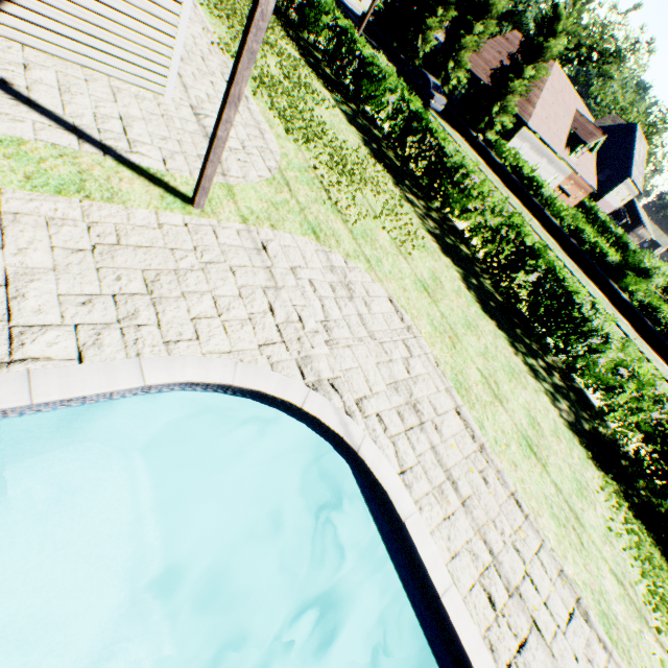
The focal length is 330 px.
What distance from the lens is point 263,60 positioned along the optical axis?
1116 cm

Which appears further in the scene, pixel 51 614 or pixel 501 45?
pixel 501 45

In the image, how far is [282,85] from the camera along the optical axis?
34.7 feet

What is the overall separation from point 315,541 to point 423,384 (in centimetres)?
316

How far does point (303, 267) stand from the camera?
5.88 metres

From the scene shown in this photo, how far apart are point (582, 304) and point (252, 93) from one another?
10.5m

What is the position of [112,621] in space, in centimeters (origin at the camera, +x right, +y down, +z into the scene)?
(-286, 371, 431)

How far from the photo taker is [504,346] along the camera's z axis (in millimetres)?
8680

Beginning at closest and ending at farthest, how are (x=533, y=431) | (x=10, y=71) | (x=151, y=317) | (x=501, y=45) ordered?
(x=151, y=317), (x=10, y=71), (x=533, y=431), (x=501, y=45)

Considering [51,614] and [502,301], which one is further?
[502,301]

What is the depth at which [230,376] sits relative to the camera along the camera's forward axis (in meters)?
3.87

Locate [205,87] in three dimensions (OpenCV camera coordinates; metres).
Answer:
(-2.98, -5.72, 7.73)

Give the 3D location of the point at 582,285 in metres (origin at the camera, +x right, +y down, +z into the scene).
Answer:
(14.35, -2.80, 19.25)

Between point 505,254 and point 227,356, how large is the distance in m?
10.3

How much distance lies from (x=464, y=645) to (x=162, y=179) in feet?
23.8

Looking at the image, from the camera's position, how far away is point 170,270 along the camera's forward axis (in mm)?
4305

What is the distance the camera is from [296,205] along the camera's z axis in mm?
6988

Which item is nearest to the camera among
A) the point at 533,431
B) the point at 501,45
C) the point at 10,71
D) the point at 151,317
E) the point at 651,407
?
the point at 151,317

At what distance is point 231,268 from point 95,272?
1.67 metres

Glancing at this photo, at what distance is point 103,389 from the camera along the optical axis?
122 inches

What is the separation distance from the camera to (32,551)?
4254 millimetres

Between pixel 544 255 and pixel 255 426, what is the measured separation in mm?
9102

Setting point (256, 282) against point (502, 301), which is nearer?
point (256, 282)
